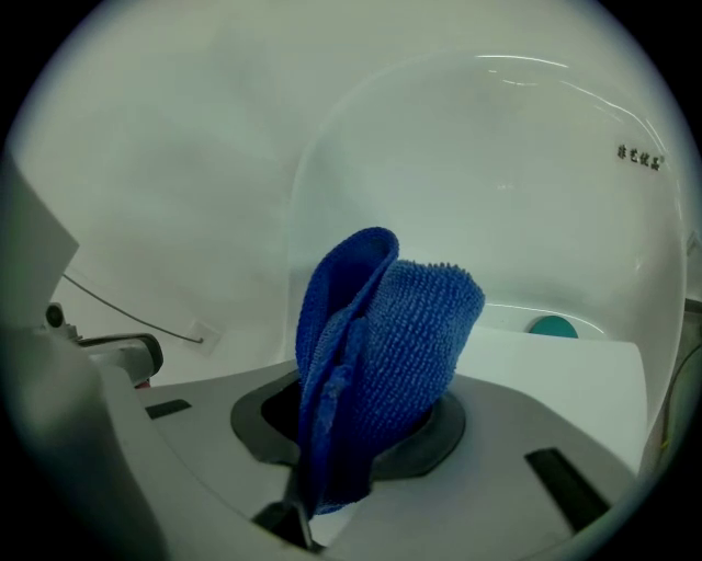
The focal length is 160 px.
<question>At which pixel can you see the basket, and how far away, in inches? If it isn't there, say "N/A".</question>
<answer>N/A</answer>
<question>I want to know how far the cloth is from the camera. If it isn't there, say "N/A".</question>
<answer>1.8 in</answer>
